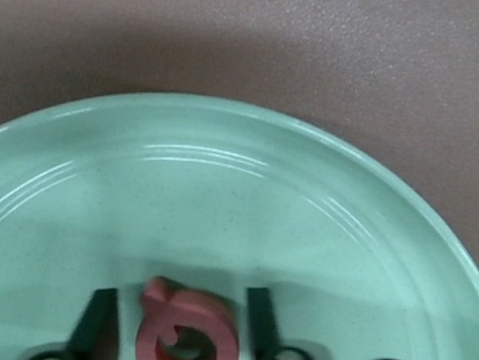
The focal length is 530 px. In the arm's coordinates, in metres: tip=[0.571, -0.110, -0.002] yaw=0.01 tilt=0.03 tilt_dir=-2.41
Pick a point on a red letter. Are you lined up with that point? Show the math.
Red letter: pixel (150, 351)
Going straight down, the gripper lands at: (181, 315)
Error right in the image ≈ -0.007 m
Error up in the image ≈ -0.001 m
Image right, in the arm's axes = (cos(yaw), sin(yaw)) = (cos(0.01), sin(0.01)) = (1.000, 0.010)
Image up, in the arm's axes = (-sin(yaw), cos(yaw)) = (-0.010, 1.000)
Move = error right × image right + error up × image up = -0.007 × (1.000, 0.010) + (-0.001) × (-0.010, 1.000) = (-0.007, -0.001) m
Goal = tip + move = (0.571, -0.110) + (-0.007, -0.001) = (0.564, -0.111) m
Distance to move = √((-0.007)² + (-0.001)²) = 0.007 m
Lined up (within 0.02 m)? 0.007 < 0.02, so yes
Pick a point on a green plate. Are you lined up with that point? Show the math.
Green plate: pixel (187, 164)
Going straight down, the gripper lands at: (181, 315)
Error right in the image ≈ 0.002 m
Error up in the image ≈ 0.049 m
Image right, in the arm's axes = (cos(yaw), sin(yaw)) = (cos(0.01), sin(0.01)) = (1.000, 0.010)
Image up, in the arm's axes = (-sin(yaw), cos(yaw)) = (-0.010, 1.000)
Move = error right × image right + error up × image up = 0.002 × (1.000, 0.010) + 0.049 × (-0.010, 1.000) = (0.002, 0.049) m
Goal = tip + move = (0.571, -0.110) + (0.002, 0.049) = (0.573, -0.061) m
Distance to move = √(0.002² + 0.049²) = 0.049 m
Lined up (within 0.02 m)? 0.049 ≥ 0.02, so no
